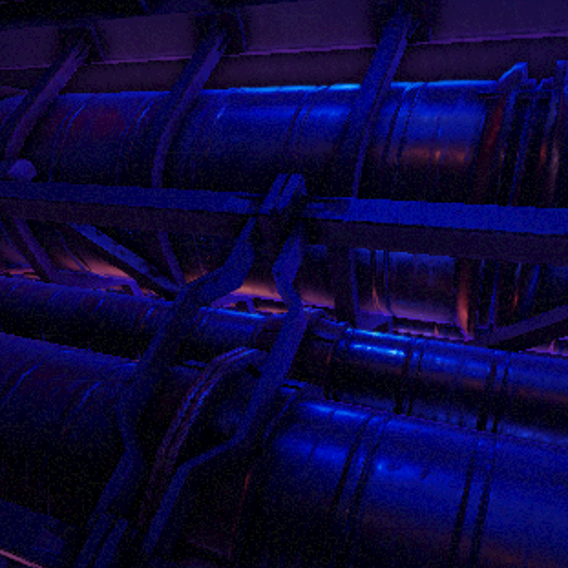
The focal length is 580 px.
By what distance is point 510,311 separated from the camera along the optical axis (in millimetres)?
3995

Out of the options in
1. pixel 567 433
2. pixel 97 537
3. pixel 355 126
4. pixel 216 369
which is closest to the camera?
pixel 97 537

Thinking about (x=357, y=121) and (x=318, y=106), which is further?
(x=318, y=106)

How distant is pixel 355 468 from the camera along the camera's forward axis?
101 inches

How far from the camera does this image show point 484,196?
150 inches

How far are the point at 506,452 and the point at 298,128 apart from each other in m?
2.71

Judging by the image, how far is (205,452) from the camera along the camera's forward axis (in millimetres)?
2442

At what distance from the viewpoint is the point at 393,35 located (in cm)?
457

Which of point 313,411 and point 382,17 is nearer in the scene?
point 313,411

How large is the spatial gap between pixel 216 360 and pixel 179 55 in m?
3.68

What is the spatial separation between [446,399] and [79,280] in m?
3.98

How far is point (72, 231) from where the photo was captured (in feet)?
15.3

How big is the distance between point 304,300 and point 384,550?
278 centimetres

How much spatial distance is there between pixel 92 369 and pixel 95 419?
1.44ft

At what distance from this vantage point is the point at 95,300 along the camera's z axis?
186 inches

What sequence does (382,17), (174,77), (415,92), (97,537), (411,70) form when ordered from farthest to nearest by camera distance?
(174,77) > (411,70) > (382,17) > (415,92) > (97,537)

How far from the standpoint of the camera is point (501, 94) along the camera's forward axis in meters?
4.06

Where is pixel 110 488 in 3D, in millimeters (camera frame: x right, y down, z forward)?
(-763, 899, 2385)

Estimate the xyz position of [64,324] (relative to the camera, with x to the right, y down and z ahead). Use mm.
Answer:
(-1833, 346, 4676)

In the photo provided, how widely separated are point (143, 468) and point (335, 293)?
218cm

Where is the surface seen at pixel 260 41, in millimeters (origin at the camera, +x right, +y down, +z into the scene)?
(-246, -1998, 5330)

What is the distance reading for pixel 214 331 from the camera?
14.0 ft

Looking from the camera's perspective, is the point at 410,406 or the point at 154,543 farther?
the point at 410,406
